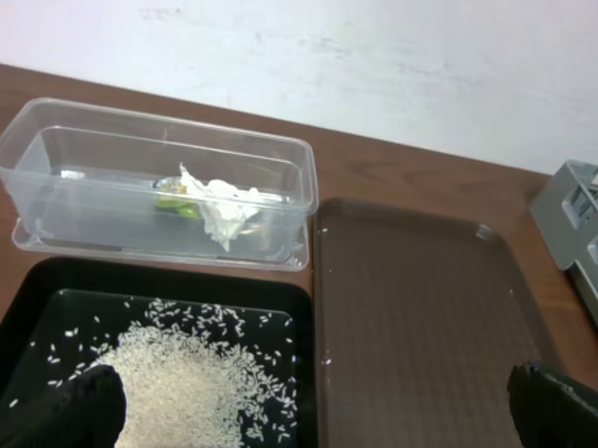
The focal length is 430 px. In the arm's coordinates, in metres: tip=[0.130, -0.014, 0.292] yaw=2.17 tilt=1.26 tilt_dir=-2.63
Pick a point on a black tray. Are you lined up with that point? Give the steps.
Black tray: at (33, 320)
Going straight down, the gripper lands: below the image
Error right in the image: about -0.192 m
Error up in the image: about 0.180 m
Image right, in the arm's axes = (cos(yaw), sin(yaw)) = (cos(2.17), sin(2.17)) = (-0.564, 0.826)
Image up, in the arm's axes = (-sin(yaw), cos(yaw)) = (-0.826, -0.564)
Move = error right * image right + error up * image up = -0.192 * (-0.564, 0.826) + 0.180 * (-0.826, -0.564) = (-0.040, -0.260) m
Goal = tip + move = (0.130, -0.014) + (-0.040, -0.260) = (0.090, -0.274) m
Distance to move = sqrt((-0.040)^2 + (-0.260)^2) = 0.263 m
Lined up (within 0.02 m)? 0.263 >= 0.02, so no
